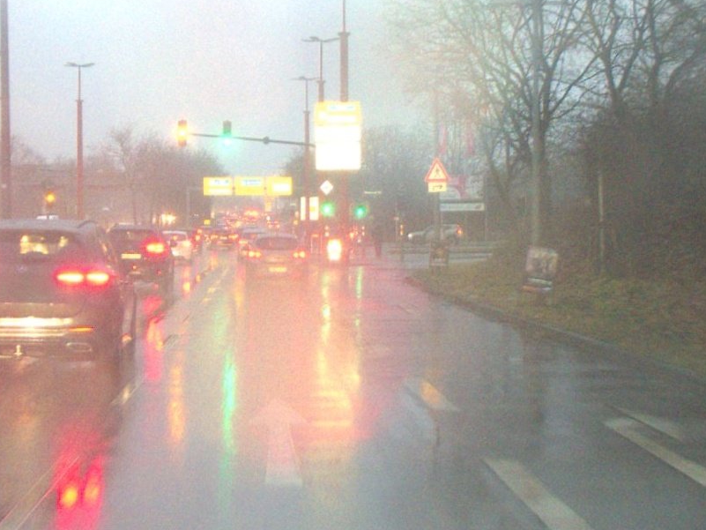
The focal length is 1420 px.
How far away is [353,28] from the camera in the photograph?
2546 inches

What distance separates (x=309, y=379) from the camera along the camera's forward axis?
65358 mm

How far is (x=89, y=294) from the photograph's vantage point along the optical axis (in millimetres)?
13501

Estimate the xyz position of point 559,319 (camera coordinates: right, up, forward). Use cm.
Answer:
(350, -88, 2433)

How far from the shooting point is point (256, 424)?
65.1m

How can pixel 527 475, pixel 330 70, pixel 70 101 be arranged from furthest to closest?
pixel 330 70, pixel 70 101, pixel 527 475

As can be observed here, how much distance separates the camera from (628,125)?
42657 mm

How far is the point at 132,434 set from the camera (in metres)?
13.5

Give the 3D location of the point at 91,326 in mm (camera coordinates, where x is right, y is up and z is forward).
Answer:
(-2511, -561, 13587)

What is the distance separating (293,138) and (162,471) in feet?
171

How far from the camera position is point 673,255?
32.7 meters

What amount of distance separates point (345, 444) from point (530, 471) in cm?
5597

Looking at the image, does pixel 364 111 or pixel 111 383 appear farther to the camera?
pixel 364 111

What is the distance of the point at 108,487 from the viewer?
13511 mm

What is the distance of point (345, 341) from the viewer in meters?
65.5

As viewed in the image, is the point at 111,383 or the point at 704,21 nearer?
the point at 111,383

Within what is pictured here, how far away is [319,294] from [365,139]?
705 centimetres

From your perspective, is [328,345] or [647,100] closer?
[647,100]

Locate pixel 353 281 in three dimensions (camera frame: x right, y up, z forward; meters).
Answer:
(0.04, -0.72, 65.43)

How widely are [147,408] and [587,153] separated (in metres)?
23.8

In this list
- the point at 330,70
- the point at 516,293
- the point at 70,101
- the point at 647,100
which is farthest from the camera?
the point at 330,70

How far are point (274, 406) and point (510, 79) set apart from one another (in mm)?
23821

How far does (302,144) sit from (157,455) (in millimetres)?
52146
